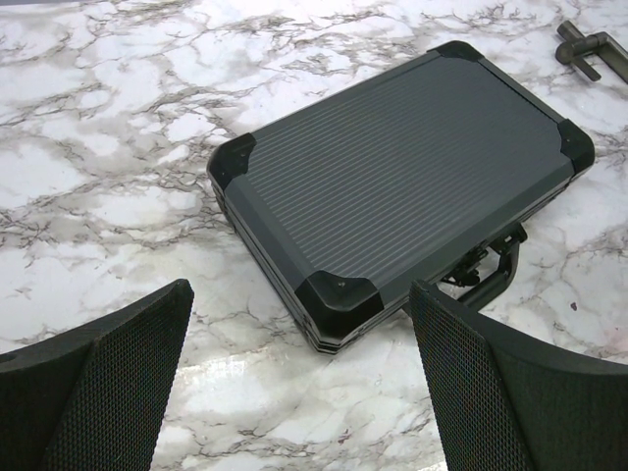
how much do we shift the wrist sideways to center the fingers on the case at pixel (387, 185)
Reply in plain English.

The sideways correction needed to align the end effector with the case is 6.9 cm to the right.

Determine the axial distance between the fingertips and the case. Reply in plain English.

The forward distance from the fingertips along the gripper's axis to the case is 17.4 cm.

